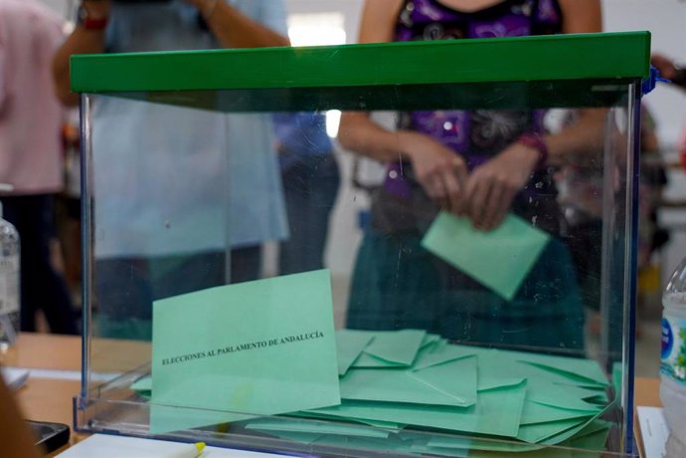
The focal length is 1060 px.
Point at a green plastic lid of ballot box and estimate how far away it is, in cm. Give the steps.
Location: (381, 76)
Edge pixels: (75, 80), (647, 68)
Apparent size = sqrt((647 - 75)**2 + (80 - 68)**2) = 572 px
Actual size ~ 51.4 cm
Depth = focal length * actual size / apparent size = 1060 * 51.4 / 572 = 95.3 cm
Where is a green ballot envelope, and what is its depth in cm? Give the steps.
Location: (244, 351)
Edge pixels: (152, 379), (331, 326)
Apparent size = sqrt((331 - 152)**2 + (379 - 326)**2) = 187 px
Actual size ~ 17.3 cm
Depth = focal length * actual size / apparent size = 1060 * 17.3 / 187 = 98.1 cm
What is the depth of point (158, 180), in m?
1.391
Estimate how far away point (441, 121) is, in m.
1.141
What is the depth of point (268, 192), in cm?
134.1
